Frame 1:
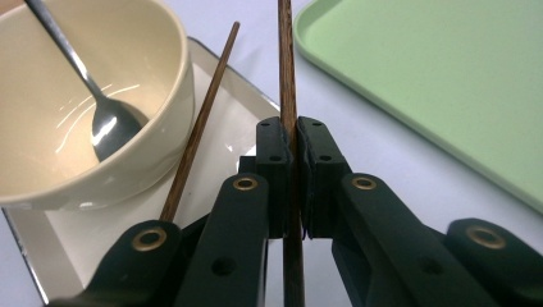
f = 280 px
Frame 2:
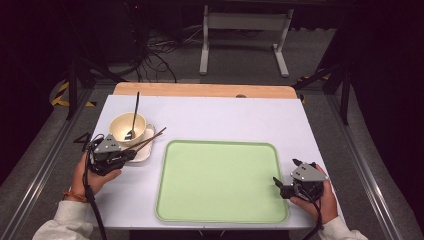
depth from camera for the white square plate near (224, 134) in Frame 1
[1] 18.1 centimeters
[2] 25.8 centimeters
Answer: [1]
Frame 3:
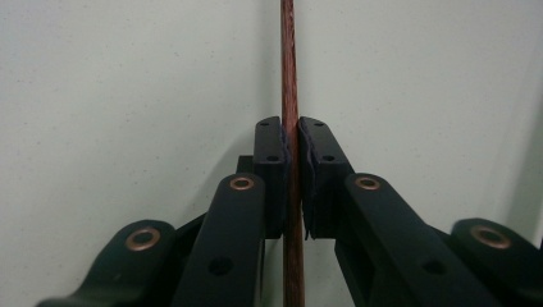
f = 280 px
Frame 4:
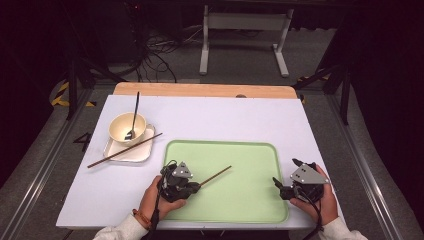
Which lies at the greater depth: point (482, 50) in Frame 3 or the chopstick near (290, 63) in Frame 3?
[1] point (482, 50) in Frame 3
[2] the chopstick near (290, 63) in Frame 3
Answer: [1]
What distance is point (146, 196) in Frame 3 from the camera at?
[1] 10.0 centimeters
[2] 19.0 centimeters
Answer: [1]
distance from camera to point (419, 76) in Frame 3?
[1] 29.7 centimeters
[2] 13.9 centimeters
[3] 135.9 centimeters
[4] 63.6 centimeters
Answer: [2]
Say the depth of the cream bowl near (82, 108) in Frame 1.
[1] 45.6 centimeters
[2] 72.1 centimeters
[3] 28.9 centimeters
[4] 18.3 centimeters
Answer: [4]
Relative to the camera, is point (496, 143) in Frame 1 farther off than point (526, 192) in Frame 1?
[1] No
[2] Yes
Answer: [2]
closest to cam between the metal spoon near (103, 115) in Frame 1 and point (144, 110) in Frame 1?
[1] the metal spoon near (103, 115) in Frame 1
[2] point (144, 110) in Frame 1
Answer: [1]
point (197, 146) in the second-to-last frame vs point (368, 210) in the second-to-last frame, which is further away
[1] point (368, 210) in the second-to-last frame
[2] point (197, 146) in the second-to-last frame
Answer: [2]
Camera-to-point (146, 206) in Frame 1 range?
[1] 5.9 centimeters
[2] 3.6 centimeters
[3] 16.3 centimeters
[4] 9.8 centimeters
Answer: [3]
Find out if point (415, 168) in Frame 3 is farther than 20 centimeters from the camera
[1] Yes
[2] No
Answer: [2]
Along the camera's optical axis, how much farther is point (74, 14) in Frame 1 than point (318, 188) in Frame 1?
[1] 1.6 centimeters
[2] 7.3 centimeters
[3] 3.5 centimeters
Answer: [2]
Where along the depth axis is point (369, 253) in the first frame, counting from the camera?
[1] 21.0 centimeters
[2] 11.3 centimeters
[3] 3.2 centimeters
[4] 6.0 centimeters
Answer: [4]
